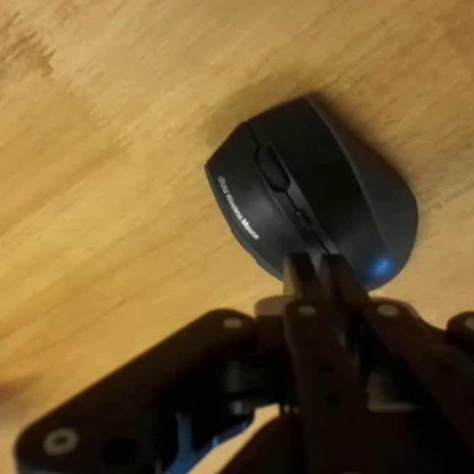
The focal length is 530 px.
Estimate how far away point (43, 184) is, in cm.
25.1
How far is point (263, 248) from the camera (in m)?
0.209
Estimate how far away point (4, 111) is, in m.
0.233
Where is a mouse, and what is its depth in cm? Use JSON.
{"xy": [308, 183], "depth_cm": 19.7}
